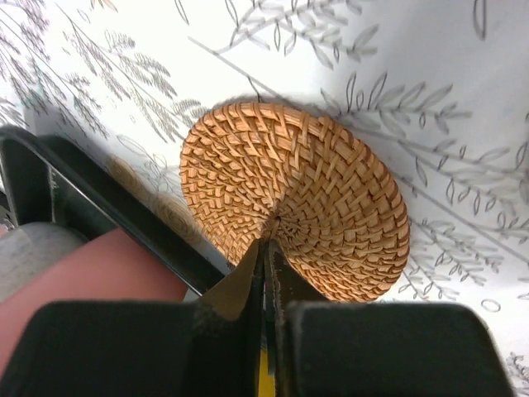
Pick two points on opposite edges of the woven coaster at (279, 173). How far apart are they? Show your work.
Actual size ≈ 9.9 cm
Edge pixels: (181, 153), (408, 237)
Apparent size = sqrt((408 - 181)^2 + (237 - 153)^2) = 242 px
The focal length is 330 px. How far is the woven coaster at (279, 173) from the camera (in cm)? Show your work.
Depth = focal length * actual size / apparent size = 330 * 9.9 / 242 = 13.5 cm
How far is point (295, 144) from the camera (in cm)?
11.1
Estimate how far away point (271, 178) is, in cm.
12.7
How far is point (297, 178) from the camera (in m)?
0.121
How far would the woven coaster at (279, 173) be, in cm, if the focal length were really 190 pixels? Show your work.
Depth = focal length * actual size / apparent size = 190 * 9.9 / 242 = 7.8 cm
